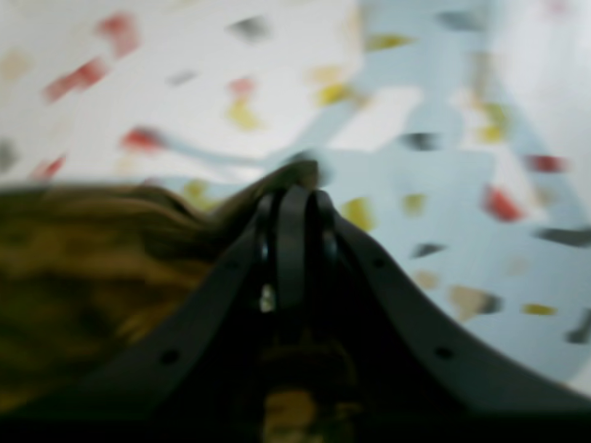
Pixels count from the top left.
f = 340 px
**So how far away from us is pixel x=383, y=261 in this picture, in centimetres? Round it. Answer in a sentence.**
The estimated depth of pixel x=383, y=261 from the camera is 8cm.

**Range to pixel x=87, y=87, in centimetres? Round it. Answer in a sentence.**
Pixel x=87, y=87 sits 12cm from the camera.

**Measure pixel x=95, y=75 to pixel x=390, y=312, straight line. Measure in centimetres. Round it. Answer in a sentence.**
The estimated distance from pixel x=390, y=312 to pixel x=95, y=75 is 12cm.

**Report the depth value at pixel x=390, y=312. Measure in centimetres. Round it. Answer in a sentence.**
Along the camera's viewing axis, pixel x=390, y=312 is 6cm out.

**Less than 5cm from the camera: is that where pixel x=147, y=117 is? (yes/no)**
no

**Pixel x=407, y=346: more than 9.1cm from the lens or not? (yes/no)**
no

